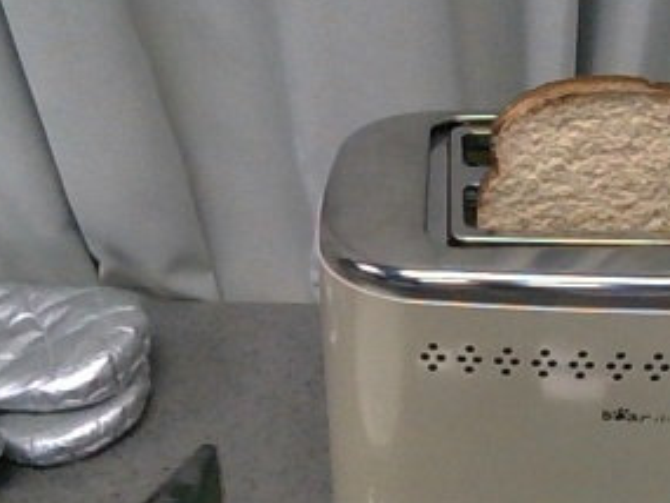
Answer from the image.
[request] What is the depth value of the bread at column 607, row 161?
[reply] 35.0 centimeters
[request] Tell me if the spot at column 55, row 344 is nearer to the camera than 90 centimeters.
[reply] yep
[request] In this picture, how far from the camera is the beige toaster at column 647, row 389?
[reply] 33.3 centimeters
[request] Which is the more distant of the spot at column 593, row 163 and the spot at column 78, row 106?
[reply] the spot at column 78, row 106
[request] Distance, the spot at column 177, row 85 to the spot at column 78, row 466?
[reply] 23.8 centimeters
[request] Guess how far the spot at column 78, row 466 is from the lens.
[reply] 51.6 centimeters
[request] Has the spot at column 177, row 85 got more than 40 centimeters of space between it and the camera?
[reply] yep
